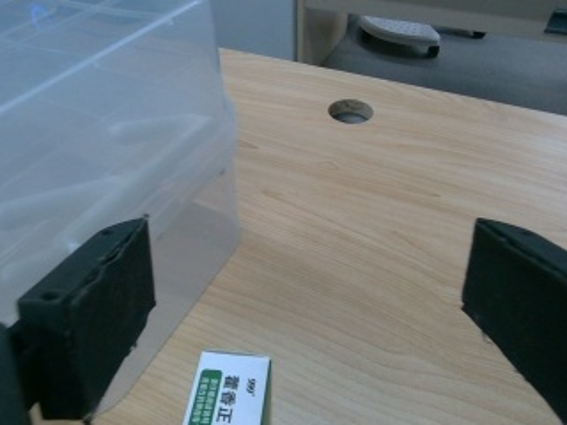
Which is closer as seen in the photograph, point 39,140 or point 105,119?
point 39,140

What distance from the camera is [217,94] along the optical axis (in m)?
0.21

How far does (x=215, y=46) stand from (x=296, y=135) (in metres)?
0.21

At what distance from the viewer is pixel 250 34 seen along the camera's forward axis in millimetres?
1530

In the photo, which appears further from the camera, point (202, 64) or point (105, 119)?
point (202, 64)

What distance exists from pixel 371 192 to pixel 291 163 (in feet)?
0.26

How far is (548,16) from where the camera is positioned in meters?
1.14

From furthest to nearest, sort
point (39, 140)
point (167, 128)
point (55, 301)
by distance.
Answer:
point (167, 128)
point (39, 140)
point (55, 301)

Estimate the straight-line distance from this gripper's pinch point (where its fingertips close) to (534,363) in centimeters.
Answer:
6.0

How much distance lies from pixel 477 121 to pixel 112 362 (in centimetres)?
43.5

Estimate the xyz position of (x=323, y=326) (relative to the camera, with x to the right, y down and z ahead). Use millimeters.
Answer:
(26, 75, 254)

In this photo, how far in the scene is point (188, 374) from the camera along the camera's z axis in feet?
0.76

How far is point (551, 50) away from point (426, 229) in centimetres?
197.3

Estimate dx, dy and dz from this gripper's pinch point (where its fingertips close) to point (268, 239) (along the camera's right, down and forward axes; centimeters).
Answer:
(-1.8, 1.3, 19.3)

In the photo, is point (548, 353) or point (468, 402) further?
point (468, 402)

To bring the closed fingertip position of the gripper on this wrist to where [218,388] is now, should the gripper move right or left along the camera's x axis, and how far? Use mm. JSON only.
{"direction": "left", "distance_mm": 29}

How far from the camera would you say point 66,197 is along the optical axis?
151 mm

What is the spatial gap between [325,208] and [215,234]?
0.10 m

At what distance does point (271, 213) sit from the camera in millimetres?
325

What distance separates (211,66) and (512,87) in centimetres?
171.0

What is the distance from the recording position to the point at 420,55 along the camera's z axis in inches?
69.20

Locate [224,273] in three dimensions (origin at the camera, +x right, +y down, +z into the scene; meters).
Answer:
(-0.044, 0.045, 0.283)

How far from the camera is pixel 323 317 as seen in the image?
0.847 feet

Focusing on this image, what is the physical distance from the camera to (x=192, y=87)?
192 millimetres

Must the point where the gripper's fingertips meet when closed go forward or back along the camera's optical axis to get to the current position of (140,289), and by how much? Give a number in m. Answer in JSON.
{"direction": "back", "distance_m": 0.027}

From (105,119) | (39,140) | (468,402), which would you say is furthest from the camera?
(468,402)

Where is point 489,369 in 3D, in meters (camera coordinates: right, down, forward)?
(0.125, 0.095, 0.234)
